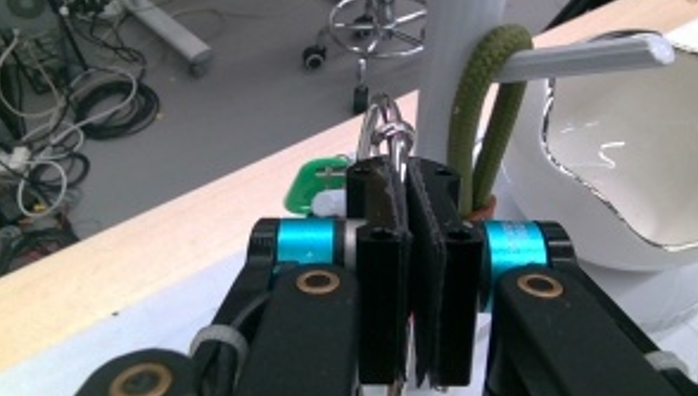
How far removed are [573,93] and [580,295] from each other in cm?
24.6

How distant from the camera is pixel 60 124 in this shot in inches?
53.07

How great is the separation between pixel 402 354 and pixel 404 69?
1.45 m

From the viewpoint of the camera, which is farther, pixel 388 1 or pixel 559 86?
pixel 388 1

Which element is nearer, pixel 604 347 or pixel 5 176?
pixel 604 347

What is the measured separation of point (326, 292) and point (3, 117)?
152.2 cm

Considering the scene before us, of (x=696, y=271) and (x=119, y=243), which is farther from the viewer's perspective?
(x=119, y=243)

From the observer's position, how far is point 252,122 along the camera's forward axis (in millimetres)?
1365

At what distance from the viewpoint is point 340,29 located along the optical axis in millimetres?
1524

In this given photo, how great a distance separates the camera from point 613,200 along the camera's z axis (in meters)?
0.34

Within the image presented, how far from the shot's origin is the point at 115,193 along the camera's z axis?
1.23 meters

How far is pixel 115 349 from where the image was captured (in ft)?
0.96

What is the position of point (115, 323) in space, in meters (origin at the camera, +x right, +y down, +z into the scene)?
(-0.136, 0.073, 0.302)

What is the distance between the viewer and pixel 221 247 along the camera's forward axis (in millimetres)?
351

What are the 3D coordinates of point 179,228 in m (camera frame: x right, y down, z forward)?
(-0.119, 0.021, 0.364)

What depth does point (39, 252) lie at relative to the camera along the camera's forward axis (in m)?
1.11

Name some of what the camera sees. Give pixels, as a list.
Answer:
- key ring [388, 136]

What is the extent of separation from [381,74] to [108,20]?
36.85 inches
